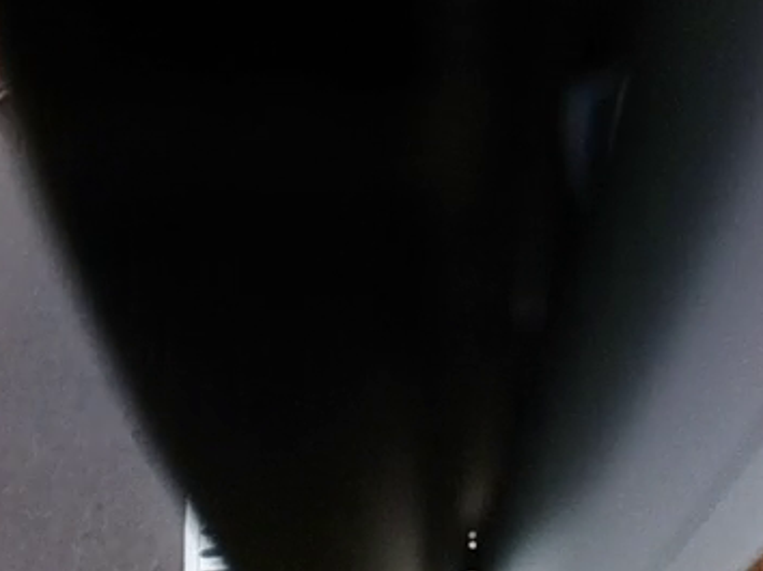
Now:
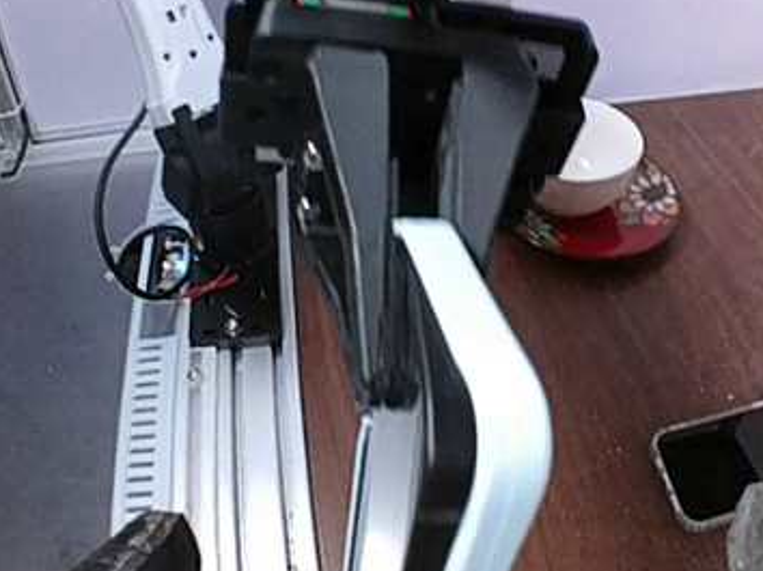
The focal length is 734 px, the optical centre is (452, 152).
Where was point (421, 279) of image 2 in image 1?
out of view
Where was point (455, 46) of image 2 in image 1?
moved
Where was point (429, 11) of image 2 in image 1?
moved
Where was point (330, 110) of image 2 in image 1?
out of view
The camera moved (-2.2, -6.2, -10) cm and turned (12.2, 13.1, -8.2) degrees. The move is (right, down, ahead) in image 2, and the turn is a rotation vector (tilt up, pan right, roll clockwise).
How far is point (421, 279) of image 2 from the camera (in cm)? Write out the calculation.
Match in image 1: out of view, so can't triangulate
Depth by eye ~ 13.3 cm
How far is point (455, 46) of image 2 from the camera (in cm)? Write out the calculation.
Match in image 1: it moved, so can't triangulate
Depth by eye ~ 18.1 cm
